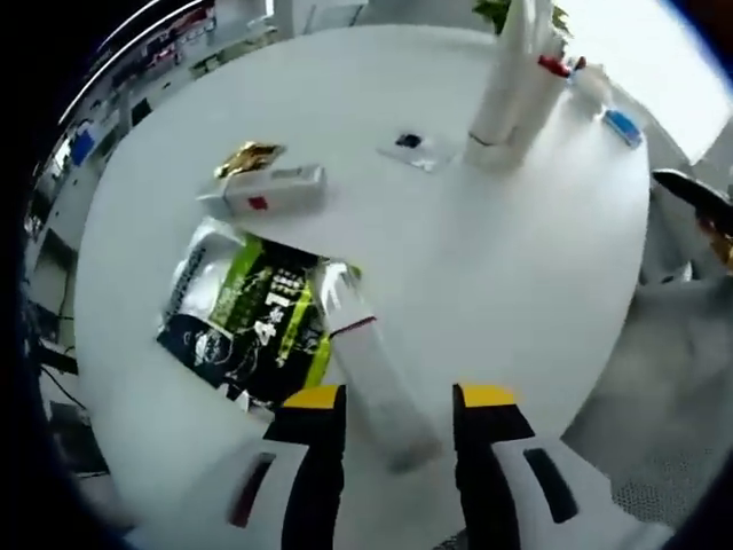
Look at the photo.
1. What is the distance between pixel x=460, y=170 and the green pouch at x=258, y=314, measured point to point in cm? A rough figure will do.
Around 21 centimetres.
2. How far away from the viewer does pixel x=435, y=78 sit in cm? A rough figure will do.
I'd say 30 centimetres.
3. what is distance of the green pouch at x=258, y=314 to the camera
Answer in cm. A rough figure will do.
15 centimetres, roughly.
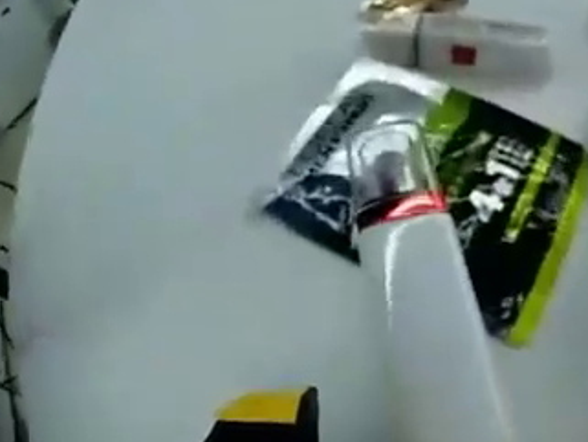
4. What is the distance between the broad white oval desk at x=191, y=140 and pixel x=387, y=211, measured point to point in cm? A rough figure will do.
Around 17 centimetres.
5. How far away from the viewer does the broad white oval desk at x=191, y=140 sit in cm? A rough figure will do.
I'd say 26 centimetres.
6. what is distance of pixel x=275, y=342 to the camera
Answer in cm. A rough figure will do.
18 centimetres, roughly.
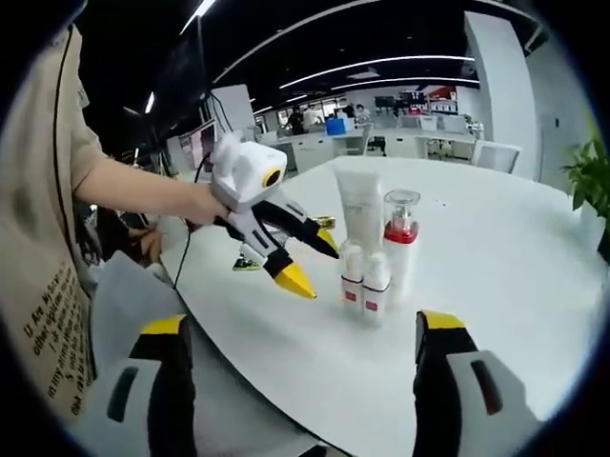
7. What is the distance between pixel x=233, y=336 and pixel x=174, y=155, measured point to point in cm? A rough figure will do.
Around 512 centimetres.
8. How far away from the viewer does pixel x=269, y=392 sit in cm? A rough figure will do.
I'd say 18 centimetres.
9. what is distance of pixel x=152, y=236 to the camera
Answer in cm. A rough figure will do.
143 centimetres, roughly.
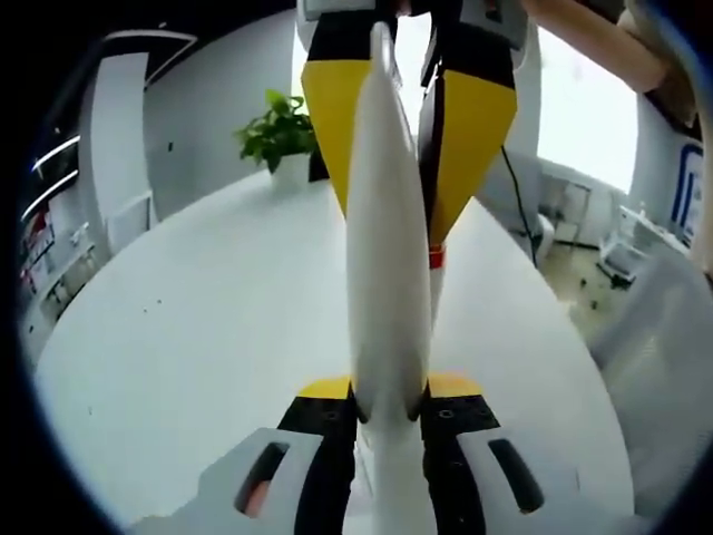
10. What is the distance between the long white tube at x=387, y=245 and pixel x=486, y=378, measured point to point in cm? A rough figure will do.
Around 19 centimetres.
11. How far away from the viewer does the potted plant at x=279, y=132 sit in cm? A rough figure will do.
I'd say 62 centimetres.
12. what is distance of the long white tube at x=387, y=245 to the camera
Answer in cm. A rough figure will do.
5 centimetres, roughly.
